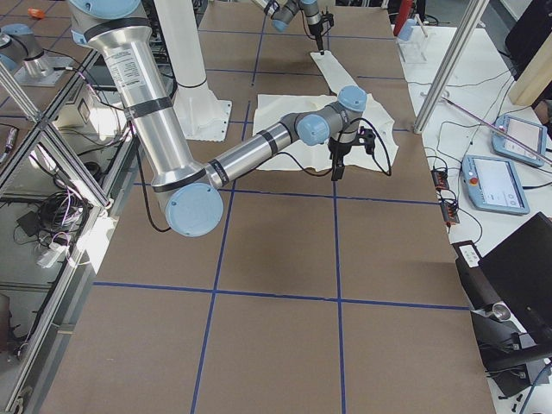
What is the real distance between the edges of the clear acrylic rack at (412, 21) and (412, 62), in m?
0.237
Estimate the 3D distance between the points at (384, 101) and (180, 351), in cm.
139.8
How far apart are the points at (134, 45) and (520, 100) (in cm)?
194.2
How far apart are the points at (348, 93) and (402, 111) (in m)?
0.846
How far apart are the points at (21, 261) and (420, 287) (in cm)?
212.0
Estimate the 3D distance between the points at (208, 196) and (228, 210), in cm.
55.3
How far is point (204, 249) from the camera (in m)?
1.106
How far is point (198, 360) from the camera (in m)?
0.908
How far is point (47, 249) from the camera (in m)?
1.861
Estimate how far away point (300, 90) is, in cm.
162.8
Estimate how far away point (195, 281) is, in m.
1.039
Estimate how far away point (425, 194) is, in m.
1.244
